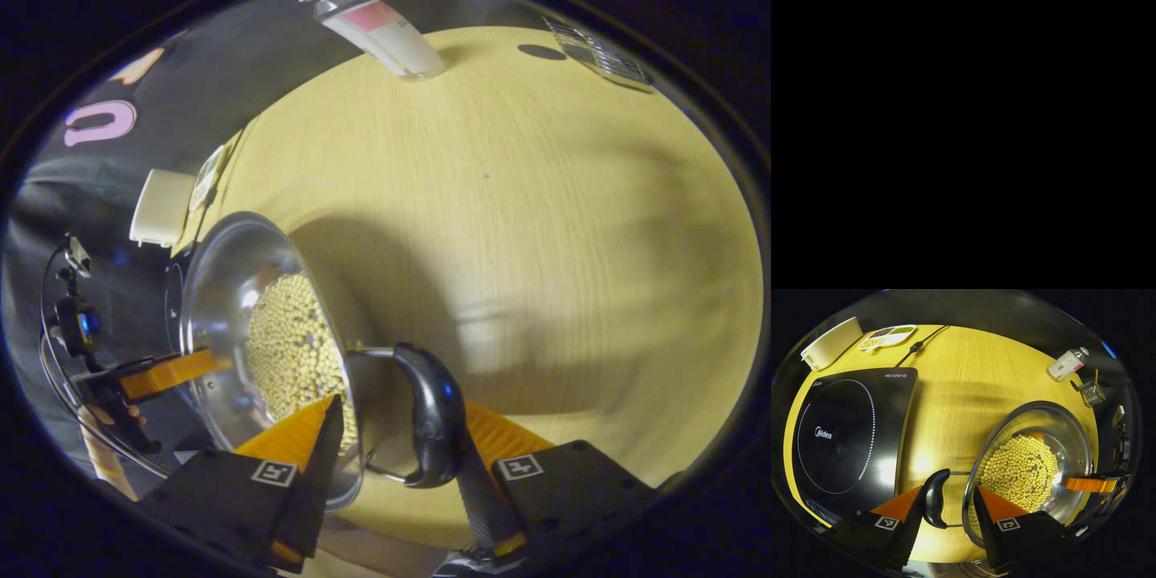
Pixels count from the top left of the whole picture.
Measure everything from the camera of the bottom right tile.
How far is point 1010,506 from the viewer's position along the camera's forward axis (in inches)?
3.57

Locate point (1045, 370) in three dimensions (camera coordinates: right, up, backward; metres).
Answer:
(0.258, 0.216, -0.286)

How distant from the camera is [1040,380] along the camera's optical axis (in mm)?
265

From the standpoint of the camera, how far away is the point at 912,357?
7.72 inches

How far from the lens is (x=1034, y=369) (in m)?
0.269

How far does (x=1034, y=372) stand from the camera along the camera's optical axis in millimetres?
265

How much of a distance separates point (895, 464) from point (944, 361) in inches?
8.52

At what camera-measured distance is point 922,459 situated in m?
0.168

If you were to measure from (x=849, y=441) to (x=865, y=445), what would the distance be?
0.028 m

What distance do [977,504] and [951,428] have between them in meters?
0.121

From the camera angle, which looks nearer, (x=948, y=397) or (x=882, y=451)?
(x=882, y=451)

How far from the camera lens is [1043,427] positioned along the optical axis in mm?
190

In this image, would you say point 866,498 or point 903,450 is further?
point 903,450

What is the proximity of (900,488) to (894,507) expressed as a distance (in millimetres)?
82

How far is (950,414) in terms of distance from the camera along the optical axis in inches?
7.46

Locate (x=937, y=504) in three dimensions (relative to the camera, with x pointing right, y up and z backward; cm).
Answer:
(-2.2, -7.6, -10.2)

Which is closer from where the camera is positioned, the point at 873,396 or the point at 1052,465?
the point at 873,396
